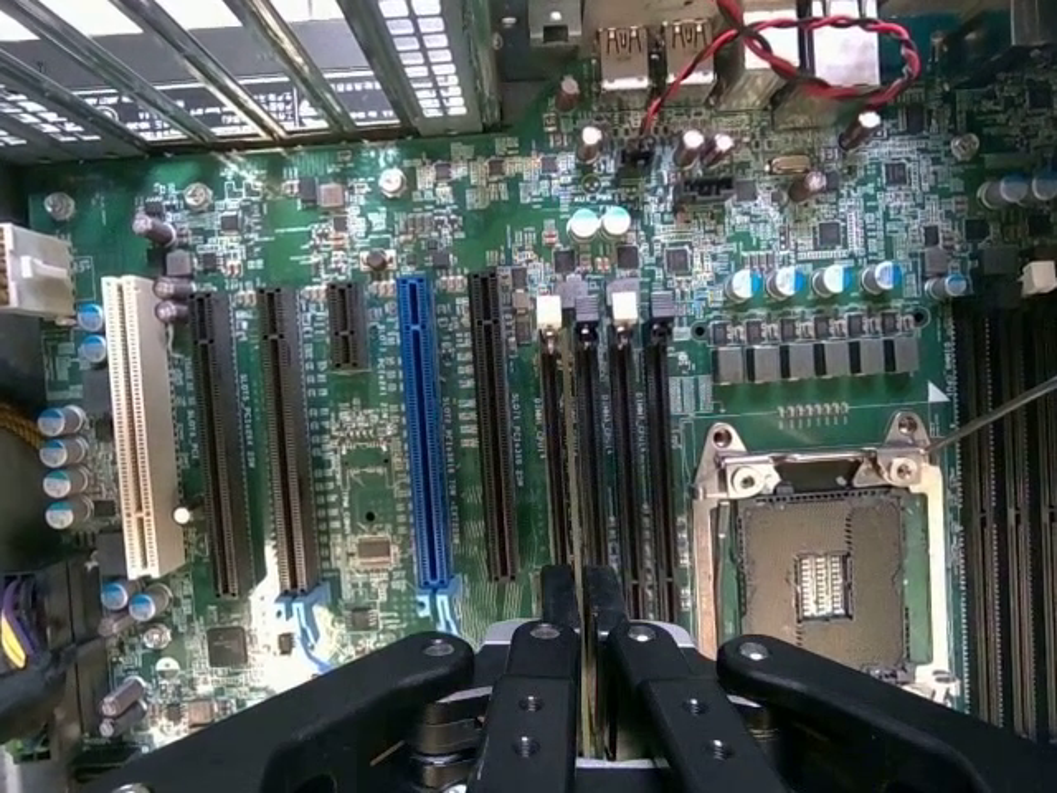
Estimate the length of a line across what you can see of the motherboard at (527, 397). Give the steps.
Real size ~ 26.9 cm
Edges: (57, 420), (955, 377)
Size in pixels = sqrt((955 - 57)**2 + (420 - 377)**2) = 899 px
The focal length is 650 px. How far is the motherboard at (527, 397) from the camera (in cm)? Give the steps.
Depth = focal length * real size / size in pixels = 650 * 26.9 / 899 = 19.4 cm
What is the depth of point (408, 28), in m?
0.135
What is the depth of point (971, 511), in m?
0.195
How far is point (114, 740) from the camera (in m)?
0.200
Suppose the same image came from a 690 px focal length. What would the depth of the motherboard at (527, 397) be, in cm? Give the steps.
Depth = focal length * real size / size in pixels = 690 * 26.9 / 899 = 20.6 cm
